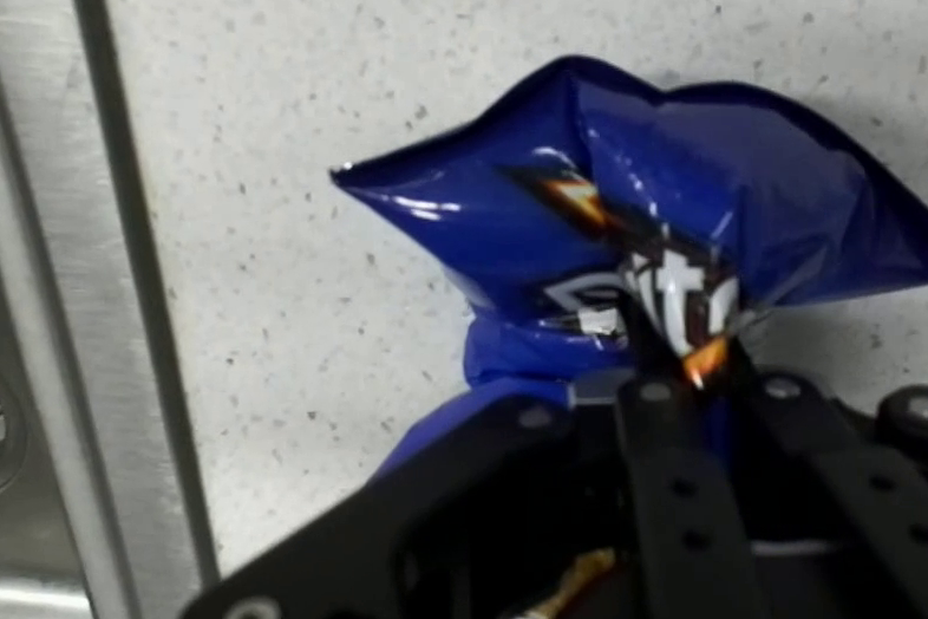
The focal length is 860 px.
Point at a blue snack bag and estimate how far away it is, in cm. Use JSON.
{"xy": [691, 200], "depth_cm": 13.4}
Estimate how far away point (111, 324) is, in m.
0.237
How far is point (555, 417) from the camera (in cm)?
12.1
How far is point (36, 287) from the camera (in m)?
0.240
